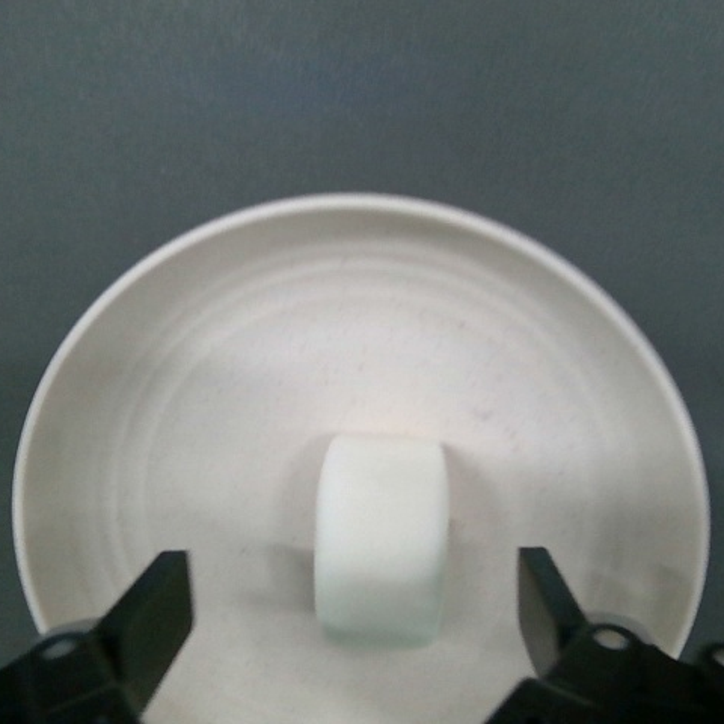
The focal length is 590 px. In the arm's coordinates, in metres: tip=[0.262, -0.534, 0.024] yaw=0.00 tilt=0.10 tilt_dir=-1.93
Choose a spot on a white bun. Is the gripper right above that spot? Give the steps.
White bun: pixel (380, 531)
Where the gripper would land: (359, 573)
Offset right in the image ≈ 0.007 m
Offset up in the image ≈ 0.013 m
Image right, in the arm's axes = (cos(yaw), sin(yaw)) = (cos(0.00), sin(0.00)) = (1.000, 0.000)
Image up, in the arm's axes = (-sin(yaw), cos(yaw)) = (0.000, 1.000)
Move = offset right × image right + offset up × image up = 0.007 × (1.000, 0.000) + 0.013 × (0.000, 1.000) = (0.007, 0.013) m
Goal = tip + move = (0.262, -0.534) + (0.007, 0.013) = (0.269, -0.521) m
Length of the move = √(0.007² + 0.013²) = 0.015 m
Lined up (within 0.02 m)? 0.015 < 0.02, so yes
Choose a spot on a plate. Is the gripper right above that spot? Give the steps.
Plate: pixel (133, 347)
Where the gripper would land: (359, 573)
Offset right in the image ≈ -0.065 m
Offset up in the image ≈ 0.067 m
Image right, in the arm's axes = (cos(yaw), sin(yaw)) = (cos(0.00), sin(0.00)) = (1.000, 0.000)
Image up, in the arm's axes = (-sin(yaw), cos(yaw)) = (0.000, 1.000)
Move = offset right × image right + offset up × image up = -0.065 × (1.000, 0.000) + 0.067 × (0.000, 1.000) = (-0.065, 0.067) m
Goal = tip + move = (0.262, -0.534) + (-0.065, 0.067) = (0.197, -0.467) m
Length of the move = √((-0.065)² + 0.067²) = 0.093 m
Lined up (within 0.02 m)? 0.093 ≥ 0.02, so no
